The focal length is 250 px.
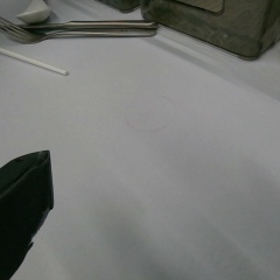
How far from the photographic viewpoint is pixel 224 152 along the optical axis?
0.161 m

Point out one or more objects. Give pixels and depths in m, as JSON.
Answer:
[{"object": "white spoon", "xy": [34, 12], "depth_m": 0.306}]

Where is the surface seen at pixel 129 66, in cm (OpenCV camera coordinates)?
(-1.0, -6.9, 23.7)

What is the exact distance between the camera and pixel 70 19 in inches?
12.71

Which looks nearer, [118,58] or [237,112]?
[237,112]

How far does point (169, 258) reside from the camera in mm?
126

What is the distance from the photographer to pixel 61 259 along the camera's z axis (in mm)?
134

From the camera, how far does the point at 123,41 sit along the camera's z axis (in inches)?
10.51

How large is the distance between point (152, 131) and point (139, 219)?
0.214 ft

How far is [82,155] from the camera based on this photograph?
17.7 cm

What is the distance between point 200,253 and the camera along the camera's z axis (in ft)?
0.410

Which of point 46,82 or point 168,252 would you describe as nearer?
point 168,252

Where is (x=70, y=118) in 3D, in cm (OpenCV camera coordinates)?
(-5.5, -1.7, 20.4)

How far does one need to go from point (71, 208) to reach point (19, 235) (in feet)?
0.294

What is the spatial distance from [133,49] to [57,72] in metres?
0.078

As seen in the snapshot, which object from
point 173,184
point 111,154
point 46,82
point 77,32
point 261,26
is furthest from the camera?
point 77,32

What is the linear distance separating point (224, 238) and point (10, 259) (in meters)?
0.101

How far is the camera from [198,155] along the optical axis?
0.532 feet
